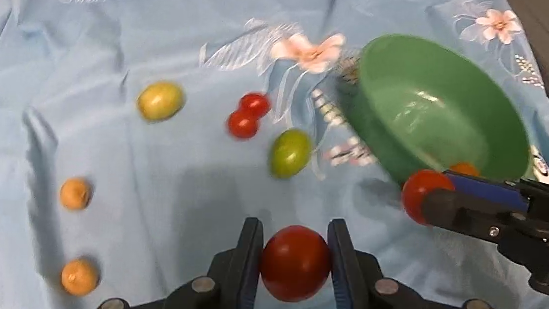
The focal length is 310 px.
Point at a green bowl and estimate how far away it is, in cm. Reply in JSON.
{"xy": [423, 108], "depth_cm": 35.7}
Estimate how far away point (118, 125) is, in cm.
25.7
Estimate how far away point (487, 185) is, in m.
0.152
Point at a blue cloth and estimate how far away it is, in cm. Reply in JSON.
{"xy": [84, 22], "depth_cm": 31.2}
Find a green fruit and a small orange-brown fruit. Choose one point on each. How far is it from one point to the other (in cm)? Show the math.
Green fruit: pixel (291, 152), depth ~ 25.2 cm
Small orange-brown fruit: pixel (79, 276), depth ~ 15.6 cm
Gap in the image plane ~ 16.8 cm
Depth gap = 25.2 - 15.6 = 9.6 cm
Total distance = sqrt(gap in the image plane**2 + depth gap**2) = sqrt(16.8**2 + 9.6**2) = 19.3 cm
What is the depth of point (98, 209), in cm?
20.7
